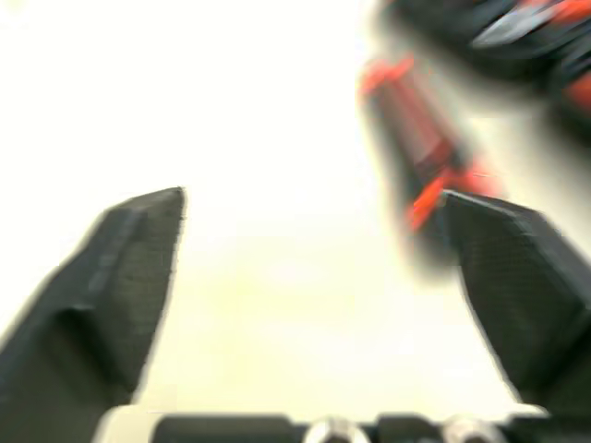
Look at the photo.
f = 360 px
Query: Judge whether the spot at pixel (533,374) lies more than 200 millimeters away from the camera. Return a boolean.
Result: False
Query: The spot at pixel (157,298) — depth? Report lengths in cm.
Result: 7.7 centimeters
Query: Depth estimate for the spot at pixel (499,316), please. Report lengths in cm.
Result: 7.3 centimeters
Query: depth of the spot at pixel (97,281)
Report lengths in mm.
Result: 58 millimeters
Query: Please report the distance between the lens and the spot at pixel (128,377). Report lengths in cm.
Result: 6.6 centimeters
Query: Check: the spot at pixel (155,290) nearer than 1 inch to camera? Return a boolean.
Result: False
